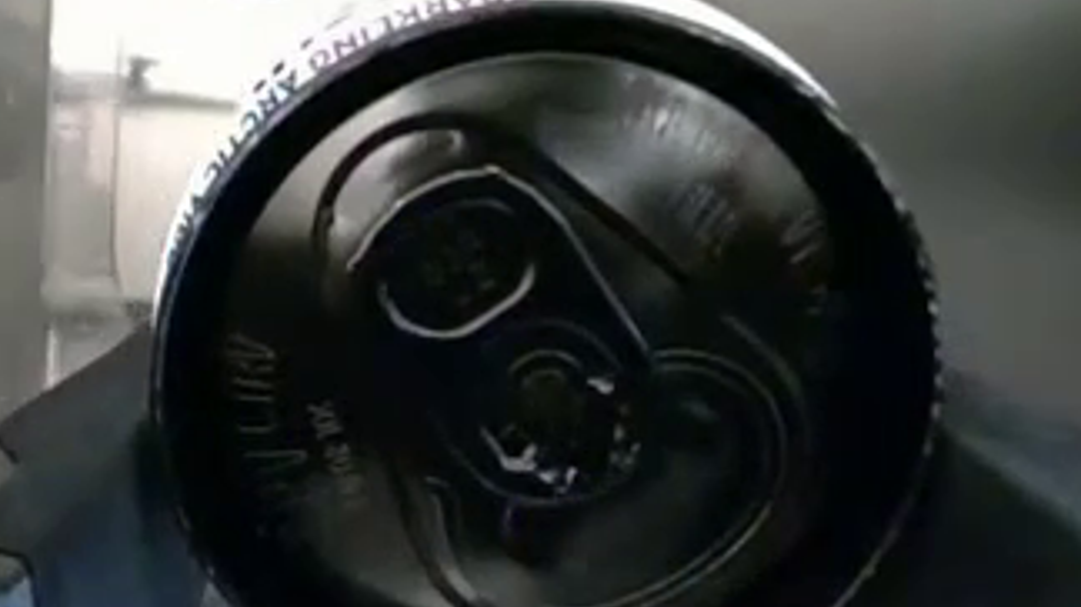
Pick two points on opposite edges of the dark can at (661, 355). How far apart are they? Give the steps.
True size ≈ 5.5 cm
Opposite edges: (158, 355), (935, 355)
Size in pixels = 935 - 158 = 777 px
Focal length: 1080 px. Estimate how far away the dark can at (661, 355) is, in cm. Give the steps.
Distance from the camera = focal length * true size / size in pixels = 1080 * 5.5 / 777 = 7.6 cm
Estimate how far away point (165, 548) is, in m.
0.08
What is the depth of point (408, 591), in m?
0.08
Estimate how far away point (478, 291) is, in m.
0.08
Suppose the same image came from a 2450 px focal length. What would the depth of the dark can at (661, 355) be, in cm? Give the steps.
Distance from the camera = focal length * true size / size in pixels = 2450 * 5.5 / 777 = 17.3 cm
